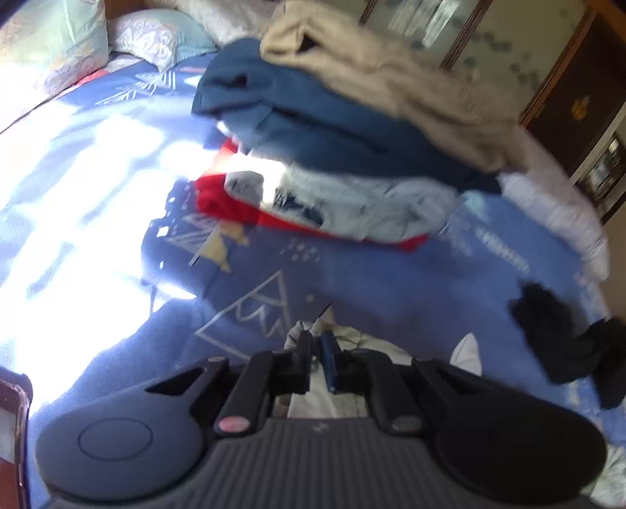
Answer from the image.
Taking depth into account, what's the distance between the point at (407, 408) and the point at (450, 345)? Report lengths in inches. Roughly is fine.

about 10 inches

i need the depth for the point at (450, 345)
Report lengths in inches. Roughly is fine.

about 11 inches

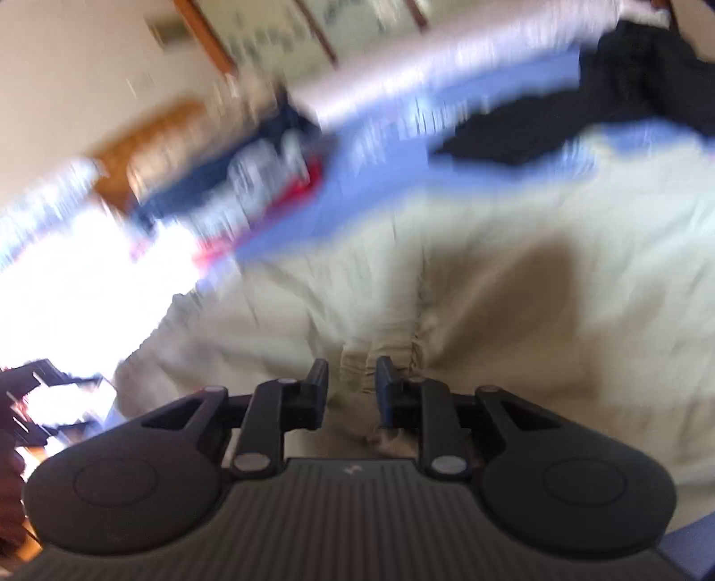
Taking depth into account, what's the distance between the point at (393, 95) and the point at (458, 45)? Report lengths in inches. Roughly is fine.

about 8 inches

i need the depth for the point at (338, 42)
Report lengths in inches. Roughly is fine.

about 67 inches

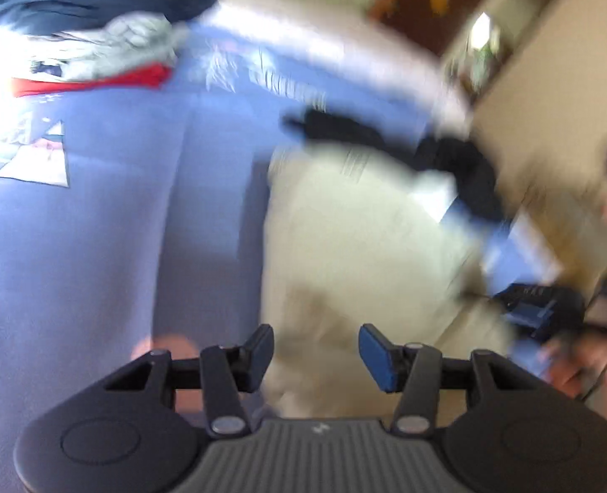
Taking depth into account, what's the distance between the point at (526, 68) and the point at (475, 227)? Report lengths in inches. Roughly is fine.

about 76 inches

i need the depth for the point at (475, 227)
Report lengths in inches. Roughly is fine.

about 19 inches

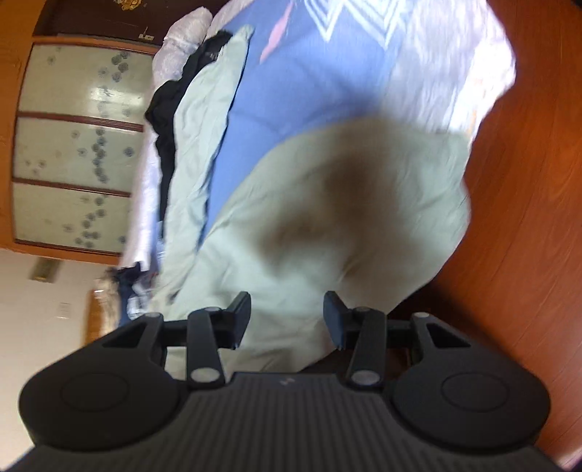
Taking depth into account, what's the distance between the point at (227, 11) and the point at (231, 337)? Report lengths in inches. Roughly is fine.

about 34 inches

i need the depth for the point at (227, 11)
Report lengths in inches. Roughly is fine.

about 23 inches

